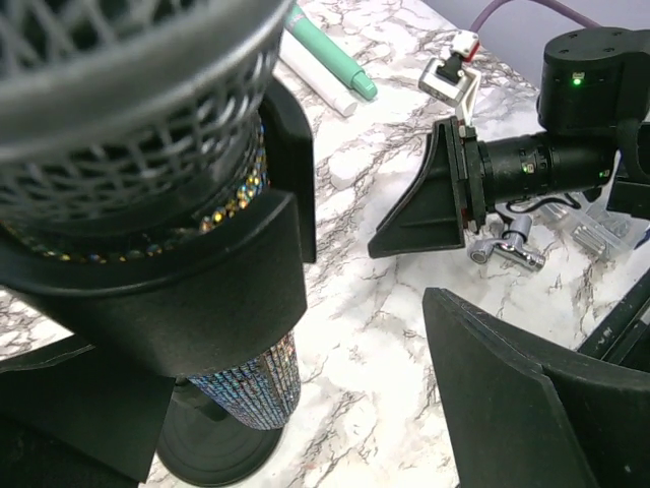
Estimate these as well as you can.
Operator: What's the depth of the black round-base stand located at x=206, y=447 in this frame? Give it in centimetres. Leave out the unit.
Robot: 32.6
Operator: how much left or right till im lined up with the black round-base stand located at x=206, y=447
Give it in centimetres.
Robot: 9.4 to the left
